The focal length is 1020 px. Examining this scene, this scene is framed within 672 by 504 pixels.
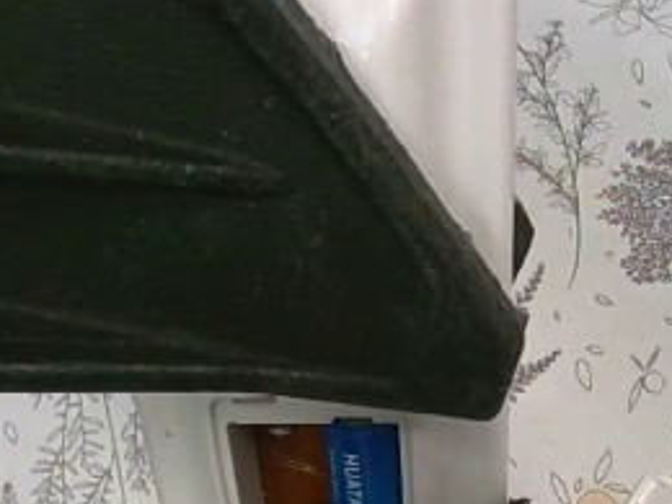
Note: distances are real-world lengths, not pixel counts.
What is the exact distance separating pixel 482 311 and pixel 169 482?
0.053 metres

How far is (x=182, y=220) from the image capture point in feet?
0.336

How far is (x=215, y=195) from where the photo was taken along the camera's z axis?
0.101m

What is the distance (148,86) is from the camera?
9.6cm

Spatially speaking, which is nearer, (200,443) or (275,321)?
(275,321)

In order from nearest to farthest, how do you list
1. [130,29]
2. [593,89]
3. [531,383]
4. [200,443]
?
1. [130,29]
2. [200,443]
3. [531,383]
4. [593,89]

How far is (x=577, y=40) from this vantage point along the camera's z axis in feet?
1.096

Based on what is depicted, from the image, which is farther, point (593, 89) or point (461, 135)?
point (593, 89)

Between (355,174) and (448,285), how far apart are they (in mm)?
15

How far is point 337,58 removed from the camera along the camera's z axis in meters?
0.100

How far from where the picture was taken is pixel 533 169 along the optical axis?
0.325 metres

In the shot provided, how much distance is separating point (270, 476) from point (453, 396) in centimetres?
3.6

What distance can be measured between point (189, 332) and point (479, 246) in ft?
0.106

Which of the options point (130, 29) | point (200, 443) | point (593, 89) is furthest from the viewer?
point (593, 89)

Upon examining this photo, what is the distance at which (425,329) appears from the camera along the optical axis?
10.7cm

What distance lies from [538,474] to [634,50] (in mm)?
138

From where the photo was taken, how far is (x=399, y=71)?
0.104m

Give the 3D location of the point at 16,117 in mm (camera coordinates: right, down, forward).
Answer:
(-28, -12, 97)

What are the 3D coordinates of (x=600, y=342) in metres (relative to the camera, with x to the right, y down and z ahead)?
(0.080, 0.027, 0.301)

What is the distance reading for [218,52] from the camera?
0.311 feet

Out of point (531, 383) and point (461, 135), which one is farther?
point (531, 383)

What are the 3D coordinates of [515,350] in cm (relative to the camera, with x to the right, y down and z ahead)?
(2.0, 1.1, 10.9)
